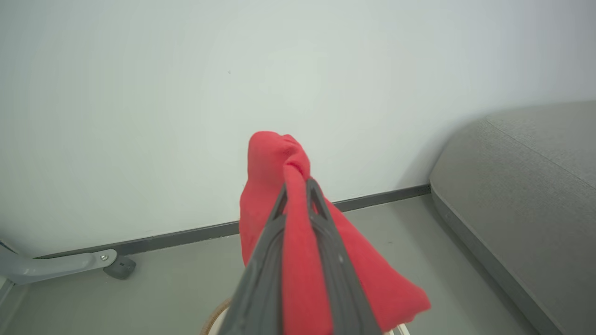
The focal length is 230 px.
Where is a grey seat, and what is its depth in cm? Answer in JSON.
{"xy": [514, 173], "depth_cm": 41.7}
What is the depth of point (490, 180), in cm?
45.8
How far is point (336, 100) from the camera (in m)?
0.45
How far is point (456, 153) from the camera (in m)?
0.54
